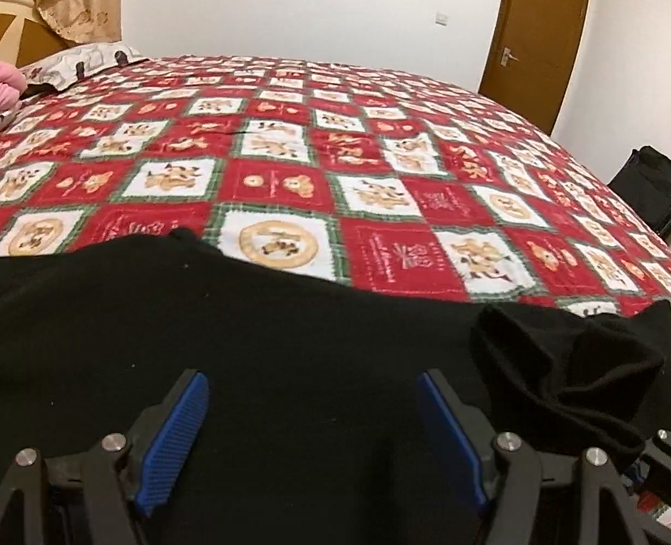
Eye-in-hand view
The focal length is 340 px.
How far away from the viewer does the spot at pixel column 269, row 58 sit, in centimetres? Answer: Roughly 112.7 centimetres from the viewpoint.
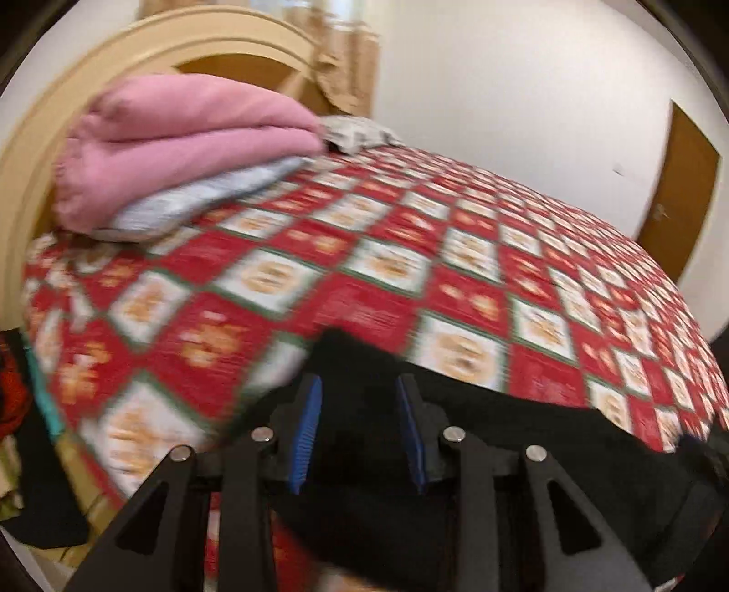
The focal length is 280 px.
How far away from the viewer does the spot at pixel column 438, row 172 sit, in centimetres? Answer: Roughly 79.5 centimetres from the viewpoint.
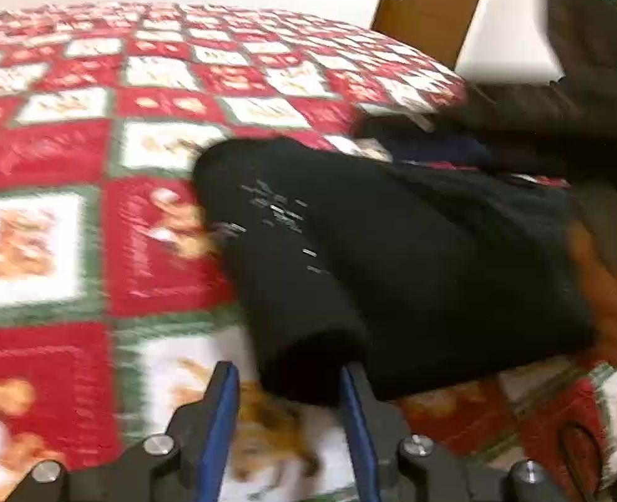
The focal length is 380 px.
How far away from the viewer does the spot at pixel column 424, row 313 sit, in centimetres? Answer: Roughly 16.6 centimetres from the viewpoint.
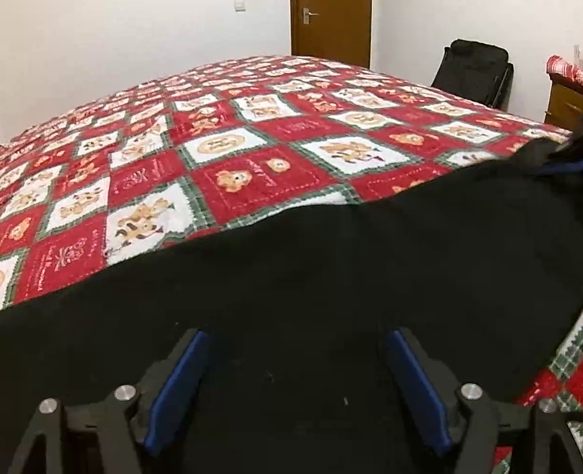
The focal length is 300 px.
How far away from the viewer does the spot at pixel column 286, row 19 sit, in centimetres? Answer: Roughly 199.5 centimetres from the viewpoint.
